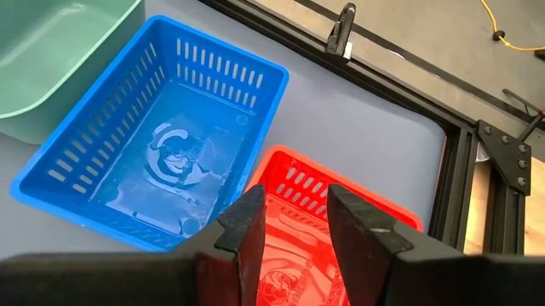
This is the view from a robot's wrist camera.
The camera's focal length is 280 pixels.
Measured point to point, point (527, 250) and the red basket at pixel (315, 212) are 21.1 cm apart.
In camera coordinates, point (223, 90) has a depth of 24.2 cm.
The range from the camera to the red basket at pixel (315, 212) is 21.9 cm.
From the lens, point (446, 243) is about 23.2 cm away.
The depth of point (527, 250) is 25.6 cm.
The distance separating point (324, 229) and point (455, 194) is roughly 13.0 cm.
Point (455, 194) and point (77, 70) differ in depth, and the closer of them is point (77, 70).
Out of point (324, 229) and point (524, 98), closest to the camera is point (324, 229).
